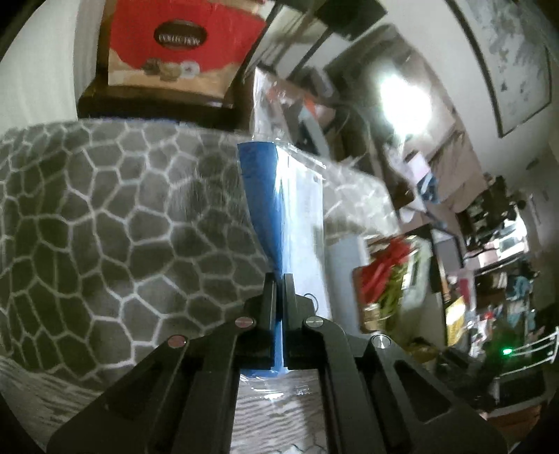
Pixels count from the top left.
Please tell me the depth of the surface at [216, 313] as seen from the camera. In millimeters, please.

around 149 millimeters

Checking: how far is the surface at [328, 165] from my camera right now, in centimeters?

around 29 centimeters

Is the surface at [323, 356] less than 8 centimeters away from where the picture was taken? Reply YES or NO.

YES

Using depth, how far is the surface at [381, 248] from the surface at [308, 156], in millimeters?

around 149 millimeters

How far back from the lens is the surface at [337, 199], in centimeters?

around 27 centimeters

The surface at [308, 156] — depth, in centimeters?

around 27 centimeters

